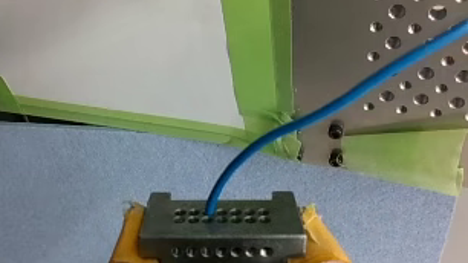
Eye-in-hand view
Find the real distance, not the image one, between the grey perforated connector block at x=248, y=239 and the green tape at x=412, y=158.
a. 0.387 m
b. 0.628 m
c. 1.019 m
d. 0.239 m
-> d. 0.239 m
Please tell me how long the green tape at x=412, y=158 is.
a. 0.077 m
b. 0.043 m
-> a. 0.077 m
